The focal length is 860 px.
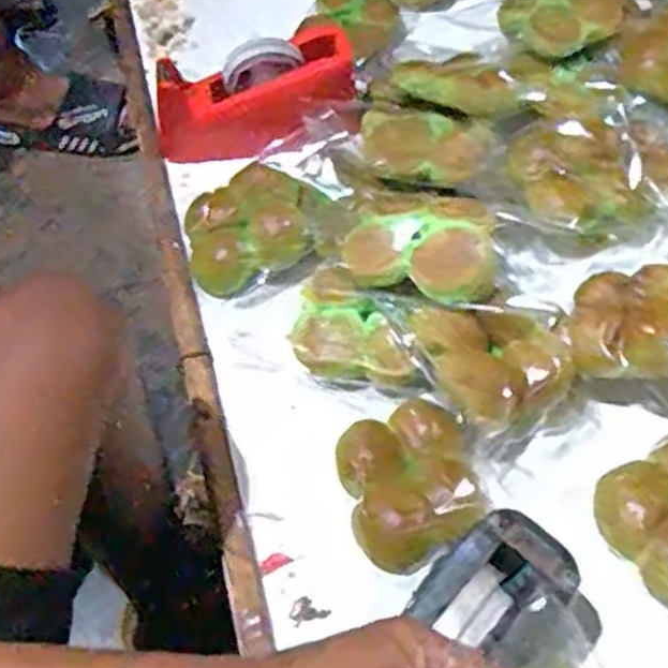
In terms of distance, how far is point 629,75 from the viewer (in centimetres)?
80.7

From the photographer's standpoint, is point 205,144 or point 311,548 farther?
point 205,144

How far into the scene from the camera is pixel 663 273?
714mm

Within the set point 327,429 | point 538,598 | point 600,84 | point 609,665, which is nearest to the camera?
point 538,598

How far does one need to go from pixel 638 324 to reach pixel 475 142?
206 millimetres

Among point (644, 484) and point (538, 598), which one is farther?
point (644, 484)

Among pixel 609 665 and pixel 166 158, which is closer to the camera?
pixel 609 665

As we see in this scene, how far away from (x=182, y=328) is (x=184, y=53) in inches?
14.15

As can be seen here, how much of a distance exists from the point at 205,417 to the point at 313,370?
3.87 inches

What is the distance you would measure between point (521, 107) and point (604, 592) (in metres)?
0.404

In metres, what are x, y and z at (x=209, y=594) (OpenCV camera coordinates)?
(-0.089, 0.179, 0.621)

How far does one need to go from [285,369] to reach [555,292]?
25.4 centimetres

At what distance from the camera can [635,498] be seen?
2.123ft

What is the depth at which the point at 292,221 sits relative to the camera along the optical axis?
2.442 ft

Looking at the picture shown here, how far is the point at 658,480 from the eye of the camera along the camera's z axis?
65.2 cm

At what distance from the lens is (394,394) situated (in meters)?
0.697

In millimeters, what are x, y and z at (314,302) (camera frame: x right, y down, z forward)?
(-18, -28, 725)

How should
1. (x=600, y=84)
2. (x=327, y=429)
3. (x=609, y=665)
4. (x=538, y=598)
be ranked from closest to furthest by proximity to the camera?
(x=538, y=598), (x=609, y=665), (x=327, y=429), (x=600, y=84)

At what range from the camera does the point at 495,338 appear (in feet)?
2.163

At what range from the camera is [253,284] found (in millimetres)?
749

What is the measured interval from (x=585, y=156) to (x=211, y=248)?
0.337m

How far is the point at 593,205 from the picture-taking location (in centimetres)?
75.0

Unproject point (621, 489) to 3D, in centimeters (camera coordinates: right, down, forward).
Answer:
(20.3, 10.7, 65.9)
